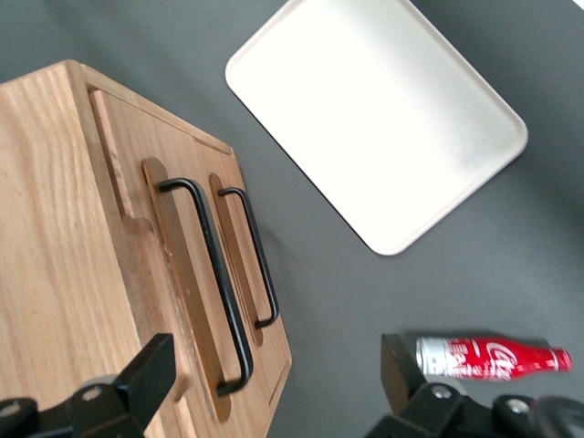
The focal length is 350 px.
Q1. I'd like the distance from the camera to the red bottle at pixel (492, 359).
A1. Approx. 459 millimetres.

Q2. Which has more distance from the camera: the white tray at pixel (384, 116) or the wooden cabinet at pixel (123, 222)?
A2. The white tray.

